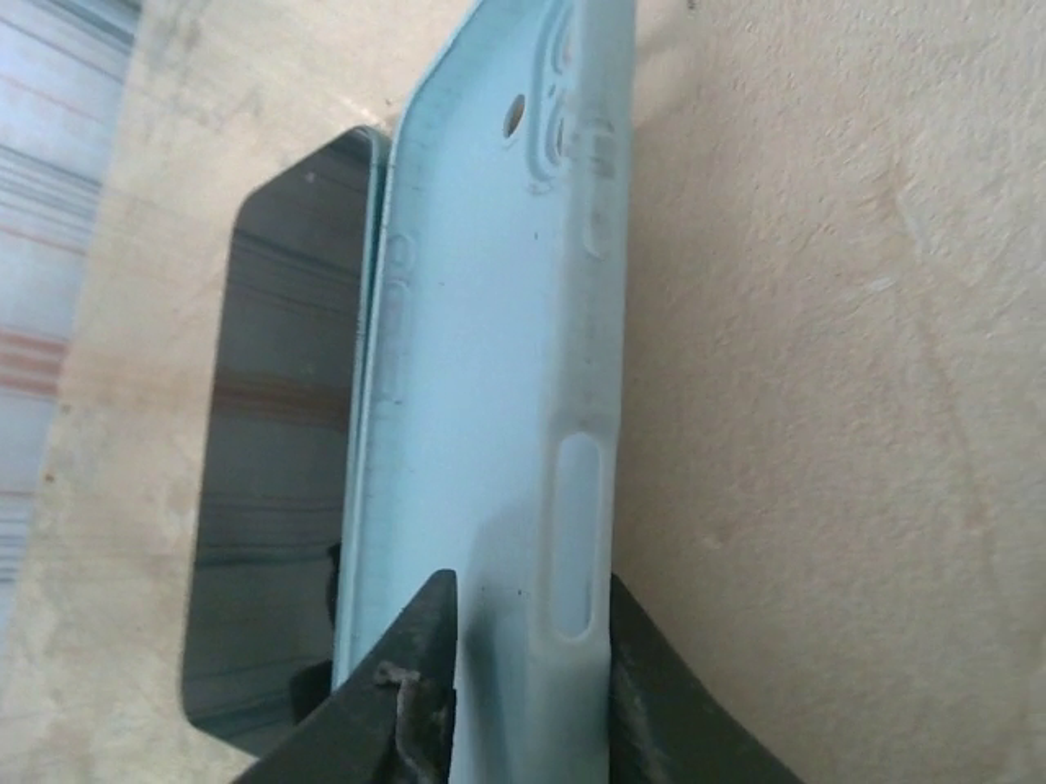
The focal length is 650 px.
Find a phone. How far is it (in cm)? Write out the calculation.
Position in the image: (280, 443)
Opposite edges: (245, 752), (311, 153)
Size in pixels = √((311 − 245)² + (752 − 153)²) = 603 px
Actual size ≈ 14.8 cm
Distance = focal length × actual size / size in pixels = 650 × 14.8 / 603 = 16.0 cm
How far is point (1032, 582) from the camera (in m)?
0.069
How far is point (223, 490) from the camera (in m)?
0.169
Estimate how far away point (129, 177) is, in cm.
31.3
